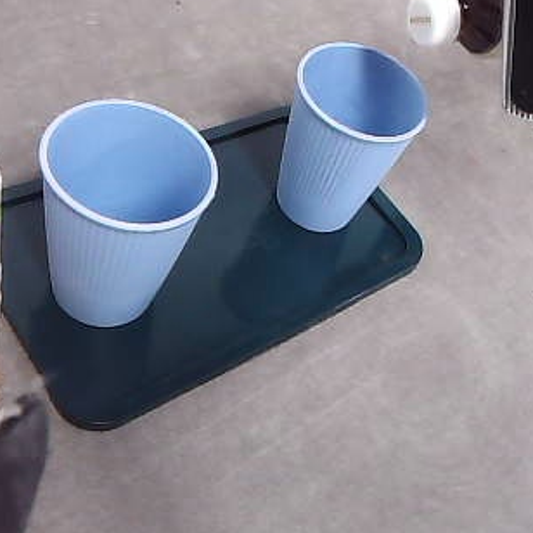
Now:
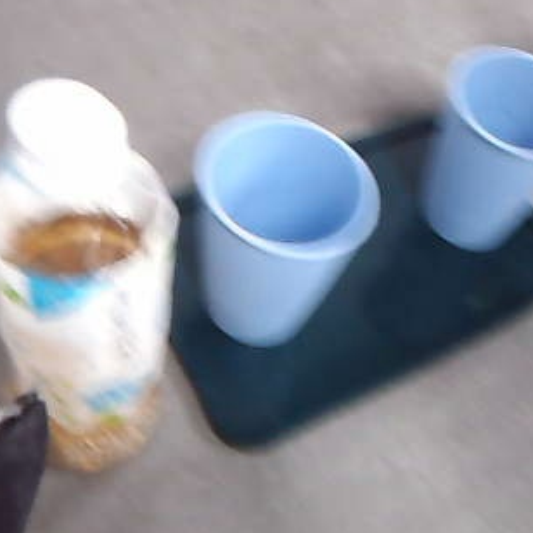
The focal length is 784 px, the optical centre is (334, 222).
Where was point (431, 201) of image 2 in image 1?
[280, 186]
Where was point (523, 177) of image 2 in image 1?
[367, 161]
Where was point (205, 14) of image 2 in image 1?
[55, 9]
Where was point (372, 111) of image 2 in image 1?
[226, 104]
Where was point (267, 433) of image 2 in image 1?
[113, 409]
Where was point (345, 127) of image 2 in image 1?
[197, 117]
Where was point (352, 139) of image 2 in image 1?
[201, 126]
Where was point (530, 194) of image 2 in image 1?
[374, 177]
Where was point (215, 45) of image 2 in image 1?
[66, 39]
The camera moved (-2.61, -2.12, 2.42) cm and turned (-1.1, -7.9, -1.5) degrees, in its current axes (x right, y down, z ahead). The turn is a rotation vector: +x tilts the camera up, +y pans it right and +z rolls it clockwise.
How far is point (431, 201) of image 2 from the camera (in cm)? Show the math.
Same point in image 1: (280, 186)
Lens distortion: small
With the camera's turn undone = (280, 186) rotated by (1.1, 7.9, 1.5) degrees = (389, 171)
Parallax in x = 389 − 431 = -42 px
Pixels from centre = 389 − 334 = 55 px
Depth = (focal length × move right − pixels from centre × move ahead) ÷ parallax = (784 × (-2.61) − 55 × 2.42) ÷ (-42) = (-2046.24 − 133.1) ÷ (-42) = -2179.34 ÷ (-42) = 51.9 cm
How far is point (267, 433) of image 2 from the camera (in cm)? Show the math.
Same point in image 1: (113, 409)
Lens distortion: small
With the camera's turn undone = (113, 409) rotated by (1.1, 7.9, 1.5) degrees = (222, 384)
Parallax in y = 384 − 433 = -49 px
Pixels from centre = 384 − 222 = 162 px
Depth = (focal length × move down − pixels from centre × move ahead) ÷ parallax = (784 × (-2.12) − 162 × 2.42) ÷ (-49) = (-1662.08 − 392.04) ÷ (-49) = -2054.12 ÷ (-49) = 41.9 cm
